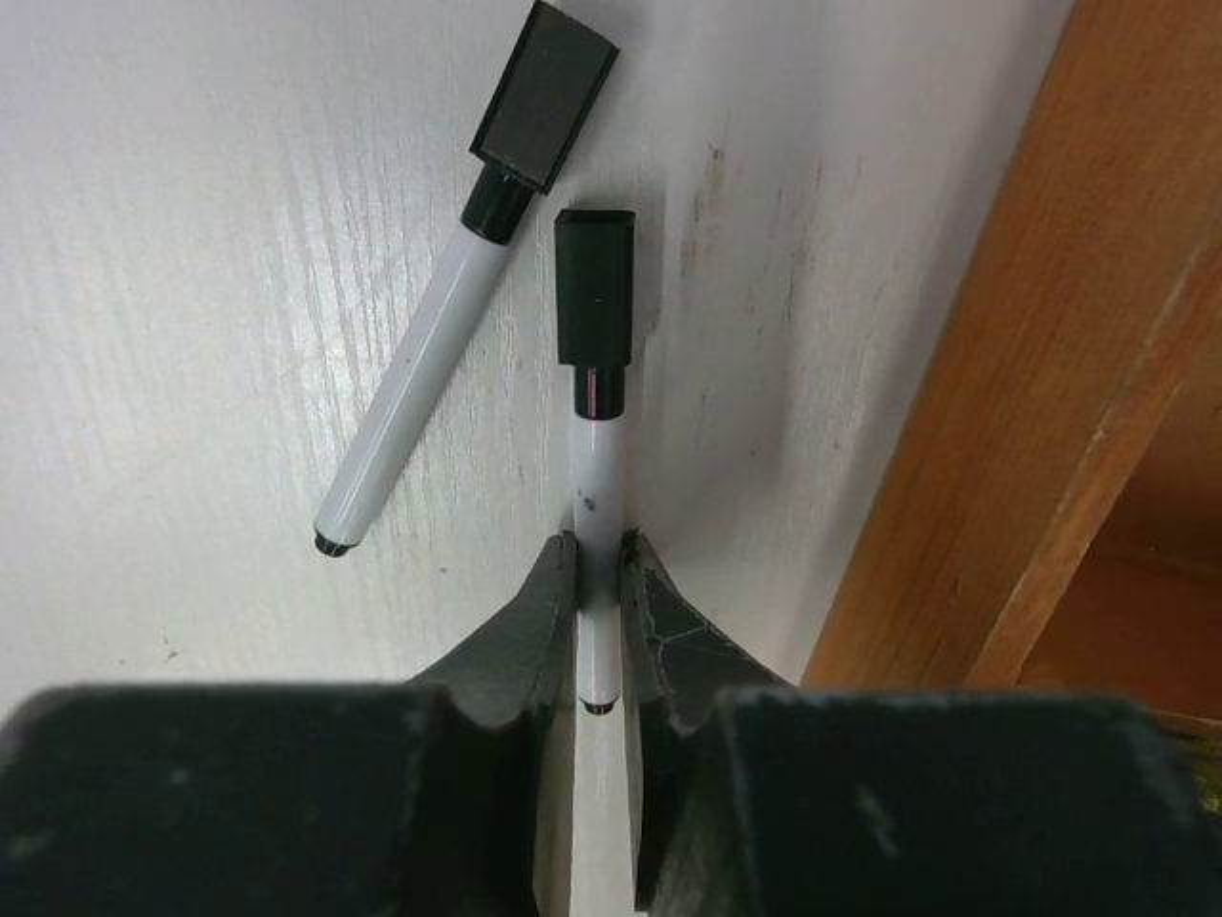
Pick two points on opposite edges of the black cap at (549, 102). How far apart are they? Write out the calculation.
Actual size ~ 1.3 cm
Edges: (500, 77), (585, 120)
Apparent size = sqrt((585 - 500)**2 + (120 - 77)**2) = 95 px
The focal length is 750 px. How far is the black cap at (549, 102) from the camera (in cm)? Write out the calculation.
Depth = focal length * actual size / apparent size = 750 * 1.3 / 95 = 10.3 cm
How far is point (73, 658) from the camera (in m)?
0.171
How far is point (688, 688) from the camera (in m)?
0.075
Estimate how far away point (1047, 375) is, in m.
0.095
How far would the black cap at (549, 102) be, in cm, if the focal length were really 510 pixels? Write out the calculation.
Depth = focal length * actual size / apparent size = 510 * 1.3 / 95 = 7.0 cm
